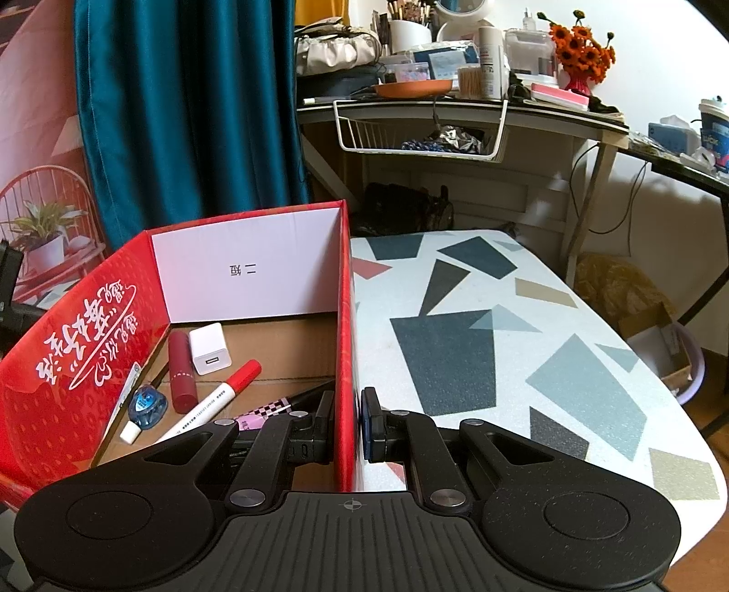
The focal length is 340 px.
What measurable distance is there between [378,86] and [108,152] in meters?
0.518

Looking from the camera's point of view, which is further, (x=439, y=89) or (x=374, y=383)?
(x=439, y=89)

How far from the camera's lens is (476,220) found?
1083mm

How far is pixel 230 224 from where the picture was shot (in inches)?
12.40

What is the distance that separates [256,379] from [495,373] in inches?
8.36

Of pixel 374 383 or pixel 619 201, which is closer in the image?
pixel 374 383

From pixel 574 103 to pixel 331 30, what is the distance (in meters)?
0.562

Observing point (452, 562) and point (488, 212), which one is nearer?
point (452, 562)

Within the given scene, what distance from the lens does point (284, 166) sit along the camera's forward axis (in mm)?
658

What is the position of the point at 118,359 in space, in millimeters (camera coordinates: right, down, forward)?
(-211, 37, 254)

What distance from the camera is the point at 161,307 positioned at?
340 millimetres

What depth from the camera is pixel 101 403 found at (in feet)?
0.722

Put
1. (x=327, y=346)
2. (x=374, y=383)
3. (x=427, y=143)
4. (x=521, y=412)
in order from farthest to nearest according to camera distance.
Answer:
(x=427, y=143)
(x=327, y=346)
(x=374, y=383)
(x=521, y=412)

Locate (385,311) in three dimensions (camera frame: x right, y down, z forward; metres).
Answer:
(0.037, -0.008, 0.381)

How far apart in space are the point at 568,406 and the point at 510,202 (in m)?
0.954

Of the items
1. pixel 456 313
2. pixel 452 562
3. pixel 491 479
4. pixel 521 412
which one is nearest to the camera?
pixel 452 562

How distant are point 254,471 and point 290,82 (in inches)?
29.31

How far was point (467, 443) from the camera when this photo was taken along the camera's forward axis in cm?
7.8

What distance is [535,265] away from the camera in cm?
45.8

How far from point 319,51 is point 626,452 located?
841 millimetres

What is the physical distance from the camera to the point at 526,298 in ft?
1.254

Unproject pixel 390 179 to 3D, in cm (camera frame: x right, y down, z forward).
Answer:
(13.6, -49.3, 113.4)

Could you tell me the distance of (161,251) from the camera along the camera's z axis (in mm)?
323
